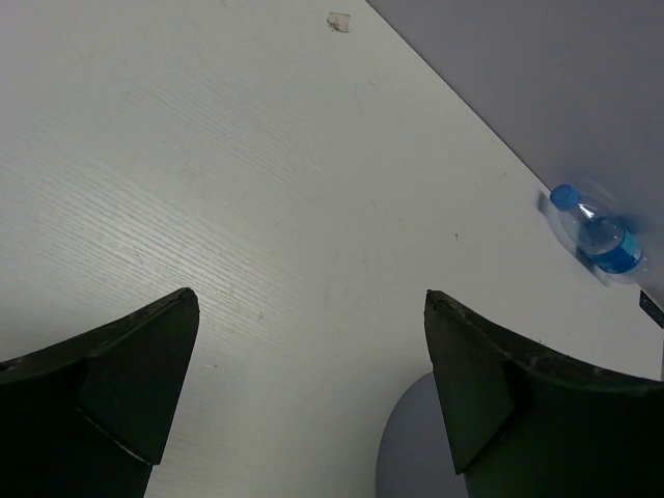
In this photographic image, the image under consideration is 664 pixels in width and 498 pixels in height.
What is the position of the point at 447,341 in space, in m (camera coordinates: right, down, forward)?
(0.037, 0.026, 0.121)

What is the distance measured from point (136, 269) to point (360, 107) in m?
0.266

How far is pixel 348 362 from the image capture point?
37.6 cm

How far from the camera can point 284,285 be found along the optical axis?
35.0 cm

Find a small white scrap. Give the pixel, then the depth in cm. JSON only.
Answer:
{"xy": [339, 21], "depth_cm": 41.2}

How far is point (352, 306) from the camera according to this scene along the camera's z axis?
38.5 centimetres

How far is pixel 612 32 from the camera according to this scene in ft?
1.239

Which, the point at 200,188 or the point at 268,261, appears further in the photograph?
the point at 268,261

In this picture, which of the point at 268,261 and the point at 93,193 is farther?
the point at 268,261

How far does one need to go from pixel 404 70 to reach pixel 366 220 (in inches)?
7.34

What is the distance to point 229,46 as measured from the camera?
34.5 cm

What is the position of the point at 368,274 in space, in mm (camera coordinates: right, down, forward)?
(44, 21, 399)

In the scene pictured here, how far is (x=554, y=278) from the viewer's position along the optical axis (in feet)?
1.896

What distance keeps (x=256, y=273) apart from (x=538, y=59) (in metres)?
0.369

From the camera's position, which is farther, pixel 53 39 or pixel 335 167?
pixel 335 167

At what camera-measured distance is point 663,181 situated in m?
0.508

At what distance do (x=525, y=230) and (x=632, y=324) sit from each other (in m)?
0.337

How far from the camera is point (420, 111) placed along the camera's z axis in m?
0.463
